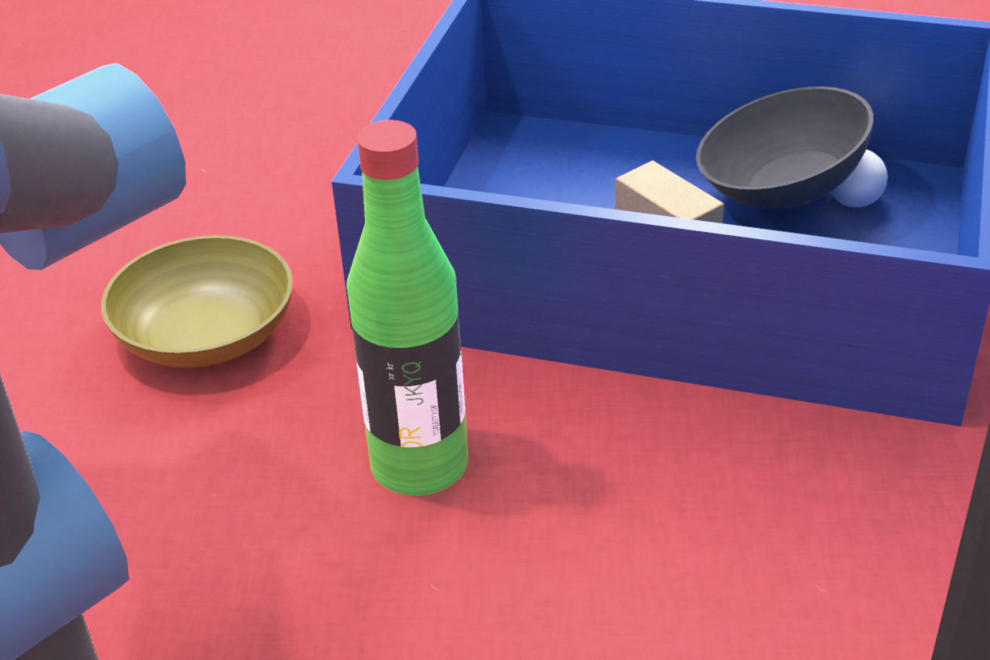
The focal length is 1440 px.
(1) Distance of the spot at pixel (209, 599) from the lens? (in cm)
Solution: roughly 79.9 cm
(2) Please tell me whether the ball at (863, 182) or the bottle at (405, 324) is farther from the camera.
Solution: the ball
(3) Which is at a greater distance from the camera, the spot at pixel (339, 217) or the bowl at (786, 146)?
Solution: the bowl at (786, 146)
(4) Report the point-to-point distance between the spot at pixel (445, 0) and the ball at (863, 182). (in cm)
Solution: roughly 48.9 cm
